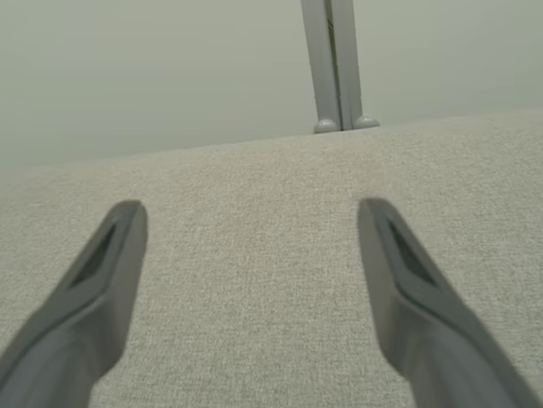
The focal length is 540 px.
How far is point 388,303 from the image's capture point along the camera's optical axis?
0.090 m

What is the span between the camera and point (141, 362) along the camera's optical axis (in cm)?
29.9

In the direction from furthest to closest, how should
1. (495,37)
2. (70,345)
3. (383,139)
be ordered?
(495,37) > (383,139) > (70,345)

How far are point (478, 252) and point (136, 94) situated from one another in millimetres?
719

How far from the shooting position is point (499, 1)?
2.534ft

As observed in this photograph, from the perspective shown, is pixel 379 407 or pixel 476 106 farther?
pixel 476 106

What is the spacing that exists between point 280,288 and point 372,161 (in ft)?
0.566

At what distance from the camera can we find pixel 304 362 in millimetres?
282

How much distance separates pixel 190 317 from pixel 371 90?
0.637 meters

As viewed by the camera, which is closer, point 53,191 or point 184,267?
point 184,267

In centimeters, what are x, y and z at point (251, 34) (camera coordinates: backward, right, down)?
(-83.8, -3.0, -27.0)

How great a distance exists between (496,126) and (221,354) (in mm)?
328

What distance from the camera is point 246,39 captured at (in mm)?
845

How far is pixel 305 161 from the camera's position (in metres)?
0.481

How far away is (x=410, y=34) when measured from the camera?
0.813m

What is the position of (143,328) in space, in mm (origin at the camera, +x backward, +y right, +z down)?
(-320, -76, 74)

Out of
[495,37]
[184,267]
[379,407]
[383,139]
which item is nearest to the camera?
[379,407]

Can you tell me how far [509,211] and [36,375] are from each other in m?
0.348

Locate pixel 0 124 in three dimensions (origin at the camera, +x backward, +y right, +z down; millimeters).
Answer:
(-975, -515, -151)

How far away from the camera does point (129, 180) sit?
50.5cm

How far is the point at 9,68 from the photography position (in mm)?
911

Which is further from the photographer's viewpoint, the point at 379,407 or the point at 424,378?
the point at 379,407
